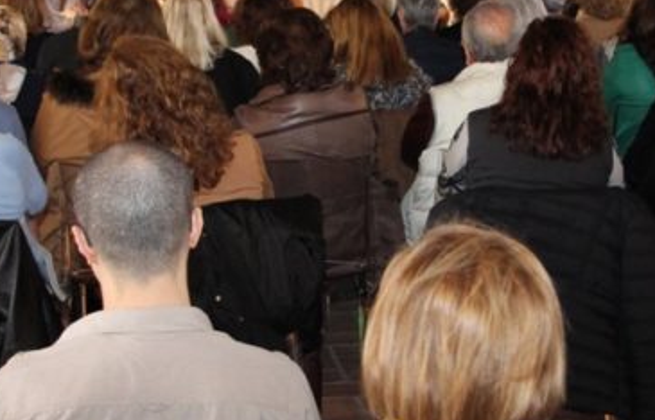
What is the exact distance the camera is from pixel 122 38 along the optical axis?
14.2ft

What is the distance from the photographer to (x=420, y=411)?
6.06 feet

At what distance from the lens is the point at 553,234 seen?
378cm

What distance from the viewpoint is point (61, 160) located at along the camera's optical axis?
16.5 feet

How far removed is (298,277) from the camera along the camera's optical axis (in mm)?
3948

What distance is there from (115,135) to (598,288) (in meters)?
1.35

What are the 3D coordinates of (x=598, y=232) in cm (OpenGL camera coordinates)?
(65, -5, -376)

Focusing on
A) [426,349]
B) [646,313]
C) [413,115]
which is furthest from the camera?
[413,115]

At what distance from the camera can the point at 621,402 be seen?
151 inches

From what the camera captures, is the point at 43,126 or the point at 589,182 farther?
the point at 43,126

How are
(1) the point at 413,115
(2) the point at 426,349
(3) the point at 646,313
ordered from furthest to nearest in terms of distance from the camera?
(1) the point at 413,115
(3) the point at 646,313
(2) the point at 426,349

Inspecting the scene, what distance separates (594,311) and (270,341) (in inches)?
32.0

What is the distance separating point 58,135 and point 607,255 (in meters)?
2.05

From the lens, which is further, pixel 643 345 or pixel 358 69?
pixel 358 69

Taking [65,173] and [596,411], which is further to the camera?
[65,173]

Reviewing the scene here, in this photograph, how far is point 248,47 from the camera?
6.51 meters

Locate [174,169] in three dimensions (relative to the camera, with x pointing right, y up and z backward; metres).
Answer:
(-0.27, 0.07, -2.87)

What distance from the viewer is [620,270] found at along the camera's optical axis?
12.4 feet

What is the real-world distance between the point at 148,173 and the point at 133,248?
5.7 inches

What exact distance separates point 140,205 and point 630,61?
11.0 feet

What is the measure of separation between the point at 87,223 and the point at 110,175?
0.10m

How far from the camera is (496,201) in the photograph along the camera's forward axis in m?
3.85

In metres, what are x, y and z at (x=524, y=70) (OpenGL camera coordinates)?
(0.51, 0.36, -4.08)
